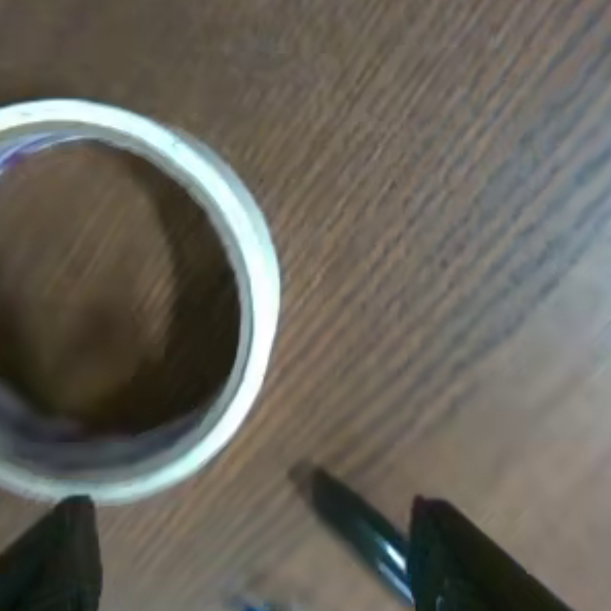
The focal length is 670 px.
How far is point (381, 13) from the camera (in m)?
0.152
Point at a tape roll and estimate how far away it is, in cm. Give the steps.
Location: (23, 449)
Opposite edges: (23, 495), (119, 110)
Span in the image = √((119 - 23)² + (495 - 110)²) = 397 px
Real span ≈ 9.0 cm
Depth = focal length × real span / span in the image = 670 × 9.0 / 397 = 15.2 cm
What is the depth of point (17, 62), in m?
0.162
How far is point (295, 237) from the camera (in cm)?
16.3
